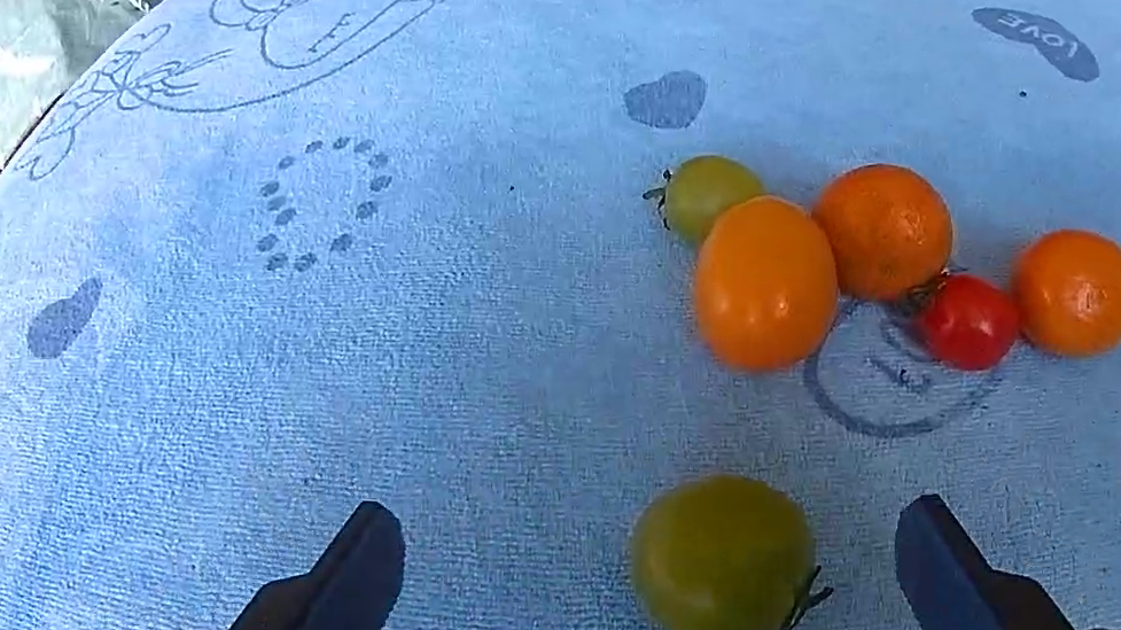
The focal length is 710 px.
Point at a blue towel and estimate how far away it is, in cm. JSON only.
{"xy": [334, 243], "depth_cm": 20.4}
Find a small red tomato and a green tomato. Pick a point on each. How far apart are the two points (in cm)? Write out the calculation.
Small red tomato: at (972, 320), depth ≈ 16.9 cm
Green tomato: at (723, 553), depth ≈ 12.1 cm
Difference in the image plane ≈ 8.1 cm
Depth difference = 16.9 - 12.1 = 4.8 cm
Total distance = sqrt(difference in the image plane^2 + depth difference^2) = sqrt(8.1^2 + 4.8^2) = 9.4 cm
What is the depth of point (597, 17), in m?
0.298
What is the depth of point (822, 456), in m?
0.164
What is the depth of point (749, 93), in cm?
26.0
